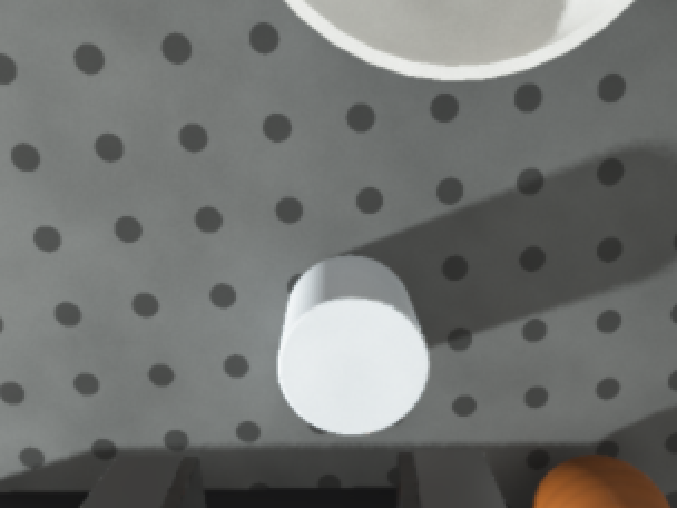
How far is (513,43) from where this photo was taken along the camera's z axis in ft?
0.501

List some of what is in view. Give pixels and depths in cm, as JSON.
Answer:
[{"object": "cylinder", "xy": [352, 348], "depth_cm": 15.6}]

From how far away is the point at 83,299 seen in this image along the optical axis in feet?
0.632

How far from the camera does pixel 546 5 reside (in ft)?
0.513

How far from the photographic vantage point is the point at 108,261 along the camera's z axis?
0.622 feet

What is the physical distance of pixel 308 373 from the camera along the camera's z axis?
0.158 meters

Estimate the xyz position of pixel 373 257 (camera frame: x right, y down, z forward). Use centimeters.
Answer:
(1.1, 0.1, 19.0)

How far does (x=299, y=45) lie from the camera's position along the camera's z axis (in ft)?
0.571

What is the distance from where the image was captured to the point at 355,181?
0.604ft

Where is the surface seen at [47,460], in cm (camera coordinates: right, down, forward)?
(-9.7, 6.9, 20.7)

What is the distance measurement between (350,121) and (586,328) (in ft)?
0.329

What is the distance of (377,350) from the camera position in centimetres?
15.6
